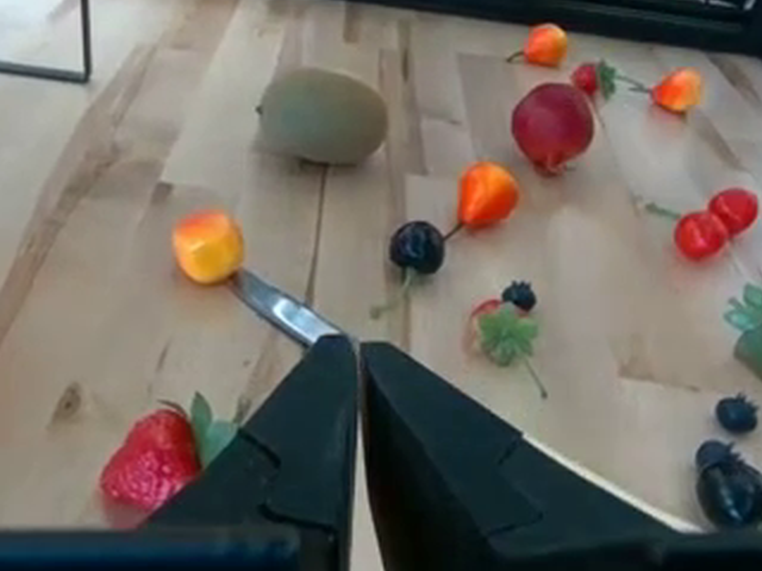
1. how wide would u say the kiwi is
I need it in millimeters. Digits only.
70
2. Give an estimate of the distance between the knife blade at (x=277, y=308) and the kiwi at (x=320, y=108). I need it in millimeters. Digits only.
132
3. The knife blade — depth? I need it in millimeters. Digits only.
330
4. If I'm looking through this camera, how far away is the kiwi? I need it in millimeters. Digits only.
415
